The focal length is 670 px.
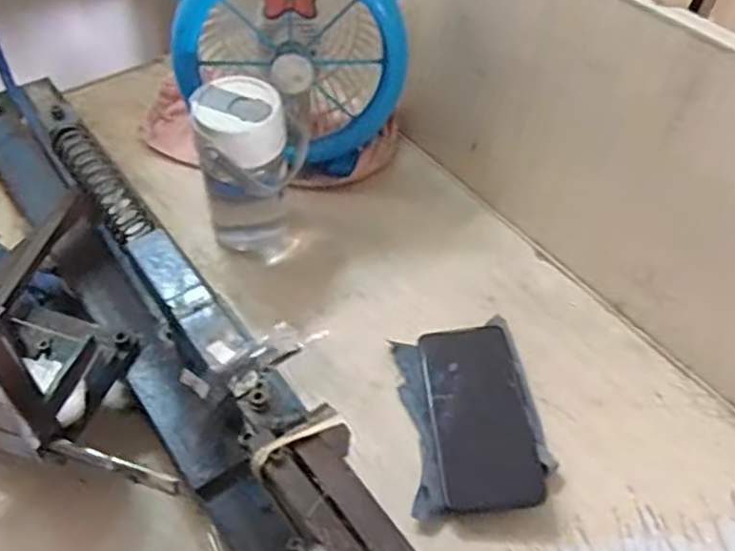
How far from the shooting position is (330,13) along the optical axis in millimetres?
636

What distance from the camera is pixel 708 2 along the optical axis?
212.9cm

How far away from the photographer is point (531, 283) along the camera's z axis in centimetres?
67.0

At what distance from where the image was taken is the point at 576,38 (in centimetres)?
56.9

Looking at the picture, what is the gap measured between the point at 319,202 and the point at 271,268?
0.10 meters

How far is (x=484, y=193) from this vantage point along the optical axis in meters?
0.74

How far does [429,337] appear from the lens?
0.61 m

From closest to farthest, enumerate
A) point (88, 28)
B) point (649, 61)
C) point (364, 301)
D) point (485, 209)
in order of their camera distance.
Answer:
1. point (649, 61)
2. point (364, 301)
3. point (485, 209)
4. point (88, 28)

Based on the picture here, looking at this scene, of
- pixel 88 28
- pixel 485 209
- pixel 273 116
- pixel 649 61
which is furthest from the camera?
pixel 88 28

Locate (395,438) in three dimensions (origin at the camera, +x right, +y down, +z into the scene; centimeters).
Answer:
(2.2, 13.4, 55.4)

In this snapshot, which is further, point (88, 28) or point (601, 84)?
point (88, 28)

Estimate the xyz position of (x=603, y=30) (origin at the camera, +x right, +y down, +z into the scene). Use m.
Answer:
(0.189, -0.197, 0.543)

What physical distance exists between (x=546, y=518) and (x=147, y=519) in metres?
0.30

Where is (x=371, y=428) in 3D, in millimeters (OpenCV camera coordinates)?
(3, 128, 561)

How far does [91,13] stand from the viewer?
1.15m

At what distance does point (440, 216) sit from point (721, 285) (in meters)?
0.28

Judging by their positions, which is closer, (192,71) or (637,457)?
(637,457)

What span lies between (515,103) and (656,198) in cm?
16.6

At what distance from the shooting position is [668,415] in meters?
0.59

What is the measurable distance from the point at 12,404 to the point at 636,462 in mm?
466

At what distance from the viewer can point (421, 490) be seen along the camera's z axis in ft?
1.69

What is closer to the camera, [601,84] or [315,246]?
[601,84]

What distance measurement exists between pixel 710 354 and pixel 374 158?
1.263ft
